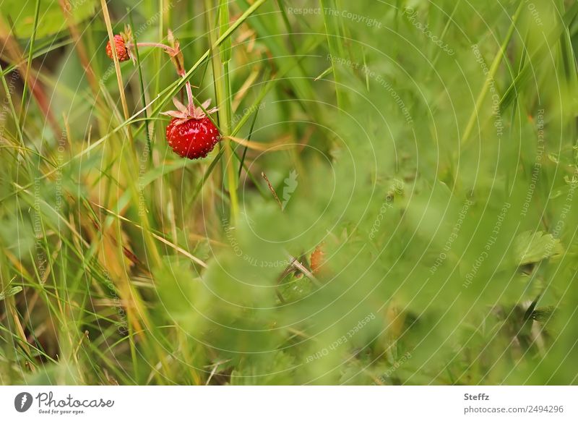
In this picture, how far from the camera is the red wild strawberry at (191, 130)? I need it in cm.
=> 20.9
what depth is the strawberry calyx at (189, 111) at
I need it in cm.
=> 20.9
From the camera, how far is the point at (46, 26)? I need it in cm.
=> 21.4
What depth would a depth sensor at the camera report for the point at (193, 255)? I need it in cm.
=> 21.5
Measure how far the strawberry calyx at (189, 111) and the red wild strawberry at (191, 130) are from each other. I need it in cm.
=> 0.5
So how far away from us is the point at (371, 132) in this picture? I need it in cm.
=> 21.3
Camera distance of the point at (120, 288)? I need it in cm.
=> 21.6
